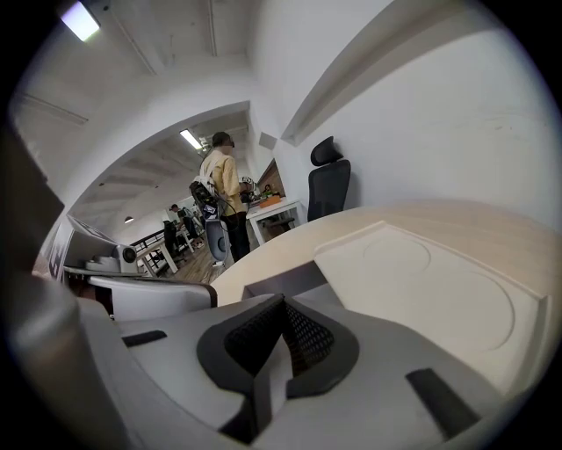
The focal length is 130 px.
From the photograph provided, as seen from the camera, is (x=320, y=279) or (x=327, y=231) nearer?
(x=320, y=279)

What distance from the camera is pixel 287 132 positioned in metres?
1.314

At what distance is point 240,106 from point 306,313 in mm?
2267

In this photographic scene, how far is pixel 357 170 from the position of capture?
2.621 feet

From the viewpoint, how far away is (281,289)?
0.199 m

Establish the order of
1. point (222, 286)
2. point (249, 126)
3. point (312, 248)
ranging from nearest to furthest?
1. point (222, 286)
2. point (312, 248)
3. point (249, 126)

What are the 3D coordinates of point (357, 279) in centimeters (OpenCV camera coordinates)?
(8.5, 5.8, 12.7)

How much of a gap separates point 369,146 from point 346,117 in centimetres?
26.0

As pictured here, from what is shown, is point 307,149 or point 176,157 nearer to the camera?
point 307,149

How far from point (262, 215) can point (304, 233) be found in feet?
3.201

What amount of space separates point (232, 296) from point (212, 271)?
2.151 metres

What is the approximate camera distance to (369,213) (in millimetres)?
498

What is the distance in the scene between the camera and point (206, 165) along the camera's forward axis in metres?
1.129

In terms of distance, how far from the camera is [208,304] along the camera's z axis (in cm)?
7.5

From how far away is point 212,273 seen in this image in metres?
1.962

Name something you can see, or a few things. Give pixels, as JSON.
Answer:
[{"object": "smooth white lid", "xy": [421, 281]}]

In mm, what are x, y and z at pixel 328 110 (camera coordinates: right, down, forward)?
(361, -866, 757)

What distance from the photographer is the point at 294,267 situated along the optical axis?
0.190 m
